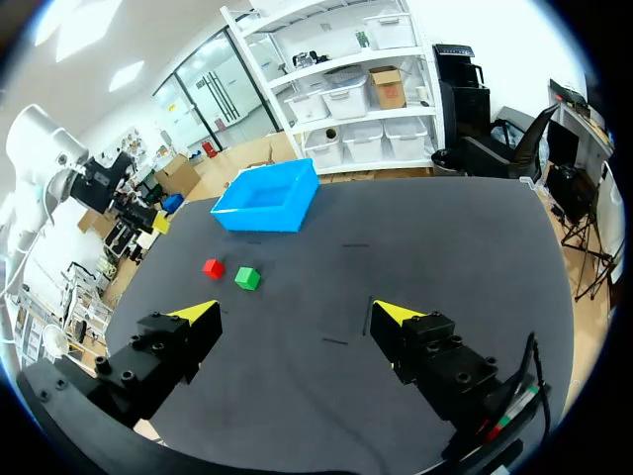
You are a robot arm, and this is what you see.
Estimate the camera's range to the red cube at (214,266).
About 0.41 m
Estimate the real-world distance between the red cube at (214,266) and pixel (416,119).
About 1.64 m
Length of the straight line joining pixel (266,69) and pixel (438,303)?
About 3.53 m
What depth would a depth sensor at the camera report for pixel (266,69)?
About 2.49 m
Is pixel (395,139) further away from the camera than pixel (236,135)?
No
